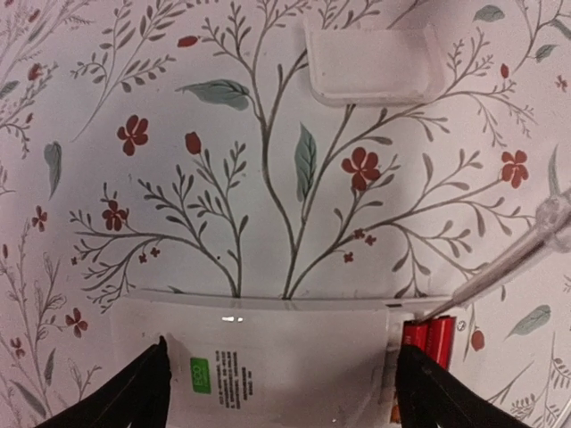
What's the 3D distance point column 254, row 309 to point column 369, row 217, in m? Somewhere around 0.054 m.
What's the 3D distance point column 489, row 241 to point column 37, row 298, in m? Somewhere around 0.217 m.
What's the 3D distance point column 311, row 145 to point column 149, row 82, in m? Somewhere around 0.077 m.
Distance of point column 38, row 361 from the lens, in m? Point column 38, row 361 sits about 0.117 m away.
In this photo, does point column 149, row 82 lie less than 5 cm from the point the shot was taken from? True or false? False
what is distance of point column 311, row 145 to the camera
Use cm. It's roughly 11.3 cm from the lens.
